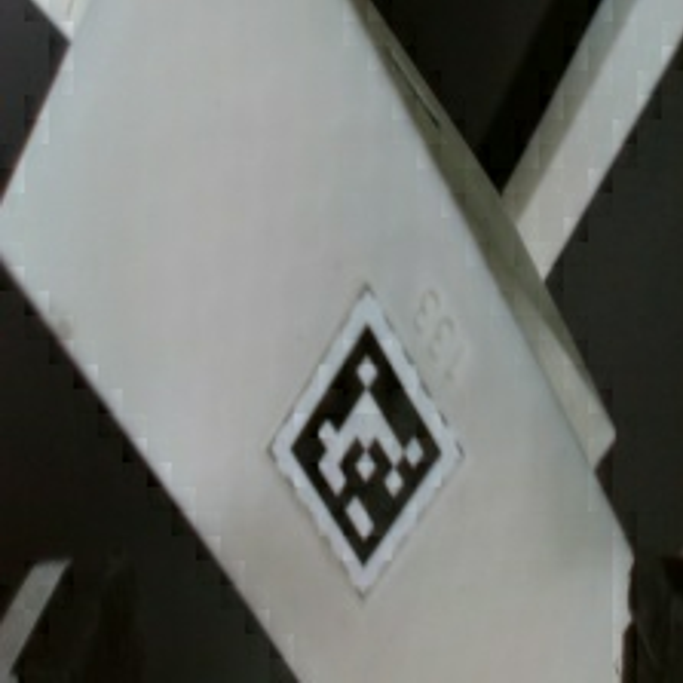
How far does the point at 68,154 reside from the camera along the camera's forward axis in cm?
7.6

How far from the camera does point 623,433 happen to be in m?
0.27

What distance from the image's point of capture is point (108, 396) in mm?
84

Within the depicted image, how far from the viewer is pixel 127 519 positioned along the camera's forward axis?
30.4 cm

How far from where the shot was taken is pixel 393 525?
0.09 meters

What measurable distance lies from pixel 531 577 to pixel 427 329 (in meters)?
0.04

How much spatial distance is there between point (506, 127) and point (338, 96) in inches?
7.31

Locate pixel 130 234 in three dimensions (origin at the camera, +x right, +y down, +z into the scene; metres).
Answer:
(-0.034, -0.010, 0.079)

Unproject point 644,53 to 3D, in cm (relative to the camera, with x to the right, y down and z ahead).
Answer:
(12.5, -6.7, 19.8)

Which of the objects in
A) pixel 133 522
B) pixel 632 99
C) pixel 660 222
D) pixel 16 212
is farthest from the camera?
pixel 133 522

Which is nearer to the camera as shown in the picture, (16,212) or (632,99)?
(16,212)

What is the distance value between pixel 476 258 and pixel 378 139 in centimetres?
2.0

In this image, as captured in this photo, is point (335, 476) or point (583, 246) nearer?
point (335, 476)

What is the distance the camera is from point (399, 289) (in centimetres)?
8.1

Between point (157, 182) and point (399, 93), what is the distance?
39 millimetres

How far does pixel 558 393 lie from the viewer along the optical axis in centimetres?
11.9

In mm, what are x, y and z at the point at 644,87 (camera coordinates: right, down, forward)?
(127, -60, 201)

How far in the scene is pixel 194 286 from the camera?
0.263 ft

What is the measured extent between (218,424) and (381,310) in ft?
0.10

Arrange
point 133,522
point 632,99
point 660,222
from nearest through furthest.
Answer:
1. point 632,99
2. point 660,222
3. point 133,522

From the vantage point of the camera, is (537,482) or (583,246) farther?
(583,246)

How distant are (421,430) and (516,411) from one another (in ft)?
0.06

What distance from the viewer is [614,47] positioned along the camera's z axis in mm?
199
